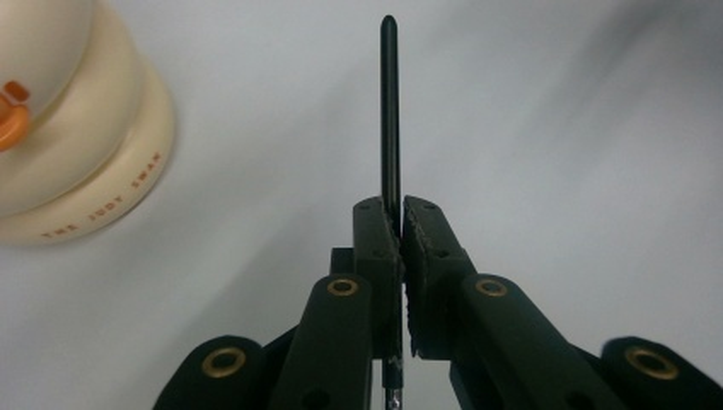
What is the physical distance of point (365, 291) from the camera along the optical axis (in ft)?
0.225

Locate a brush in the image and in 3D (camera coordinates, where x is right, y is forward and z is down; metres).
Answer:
[389,110], at (0.007, 0.097, -0.025)

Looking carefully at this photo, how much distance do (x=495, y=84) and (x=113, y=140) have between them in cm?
18.9

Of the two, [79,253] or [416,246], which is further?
[79,253]

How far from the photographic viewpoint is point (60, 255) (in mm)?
163

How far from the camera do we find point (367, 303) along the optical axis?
6.5 cm

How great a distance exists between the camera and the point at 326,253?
0.564 feet

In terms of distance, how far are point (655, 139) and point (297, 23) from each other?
215 mm

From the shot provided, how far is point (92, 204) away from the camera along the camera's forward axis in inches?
5.66

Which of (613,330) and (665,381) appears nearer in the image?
(665,381)

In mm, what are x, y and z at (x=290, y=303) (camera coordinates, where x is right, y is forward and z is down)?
(-32, 164, 43)

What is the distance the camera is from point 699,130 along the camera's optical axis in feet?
0.692

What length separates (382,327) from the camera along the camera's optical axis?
0.252 feet

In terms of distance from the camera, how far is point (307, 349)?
0.055m

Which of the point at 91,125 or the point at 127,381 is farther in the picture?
the point at 127,381

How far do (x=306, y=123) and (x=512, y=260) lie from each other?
124 mm

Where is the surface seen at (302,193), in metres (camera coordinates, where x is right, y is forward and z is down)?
(-0.029, 0.181, -0.006)

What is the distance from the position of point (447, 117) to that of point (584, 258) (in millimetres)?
99
